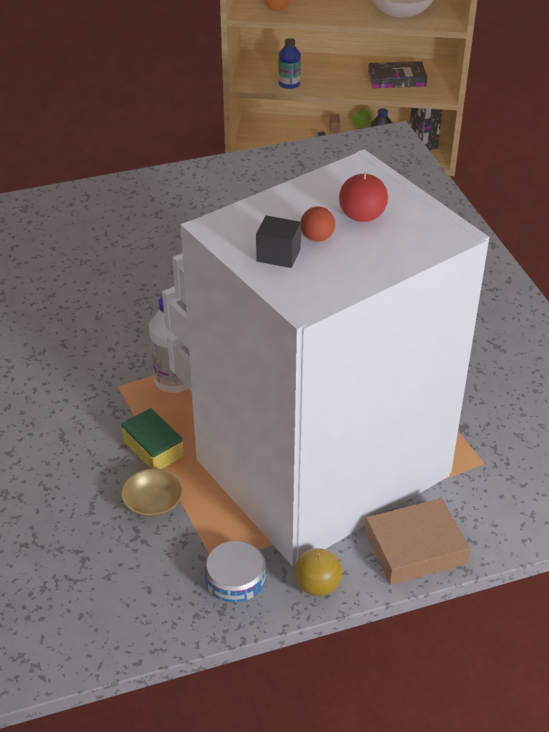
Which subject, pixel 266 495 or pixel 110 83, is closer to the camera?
pixel 266 495

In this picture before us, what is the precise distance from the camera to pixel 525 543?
1.63 metres

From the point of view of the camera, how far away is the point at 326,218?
1.39 metres

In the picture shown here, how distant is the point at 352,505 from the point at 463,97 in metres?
1.95

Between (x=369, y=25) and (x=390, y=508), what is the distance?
186.6 centimetres

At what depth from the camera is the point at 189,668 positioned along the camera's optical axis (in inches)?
58.78

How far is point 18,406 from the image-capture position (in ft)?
6.00

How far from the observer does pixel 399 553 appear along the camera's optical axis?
1570 mm

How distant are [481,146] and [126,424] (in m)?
2.14

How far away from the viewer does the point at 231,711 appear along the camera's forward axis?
2120 mm

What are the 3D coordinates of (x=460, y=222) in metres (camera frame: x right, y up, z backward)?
(0.236, 0.182, -1.444)

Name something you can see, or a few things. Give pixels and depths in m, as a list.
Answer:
- box (417, 541): 1.585 m
- block (278, 241): 1.355 m

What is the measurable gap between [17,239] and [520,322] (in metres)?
0.95

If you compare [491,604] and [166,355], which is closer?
[166,355]

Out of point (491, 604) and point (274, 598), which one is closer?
point (274, 598)

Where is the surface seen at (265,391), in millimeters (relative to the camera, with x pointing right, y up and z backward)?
(-11, -32, -1433)

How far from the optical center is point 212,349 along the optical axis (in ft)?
4.98

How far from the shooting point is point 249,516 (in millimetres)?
1658
